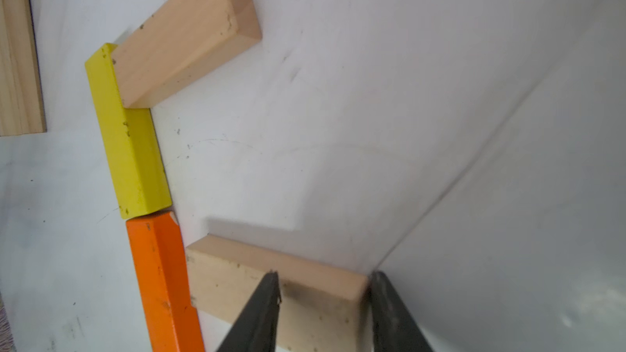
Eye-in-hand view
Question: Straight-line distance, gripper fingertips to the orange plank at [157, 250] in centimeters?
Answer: roughly 9.6 centimetres

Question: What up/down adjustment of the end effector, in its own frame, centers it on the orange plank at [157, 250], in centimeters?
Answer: down by 2.1 centimetres

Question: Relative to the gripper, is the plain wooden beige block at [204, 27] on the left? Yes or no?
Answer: yes

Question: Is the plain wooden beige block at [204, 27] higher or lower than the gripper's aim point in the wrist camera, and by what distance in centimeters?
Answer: up by 7.9 centimetres

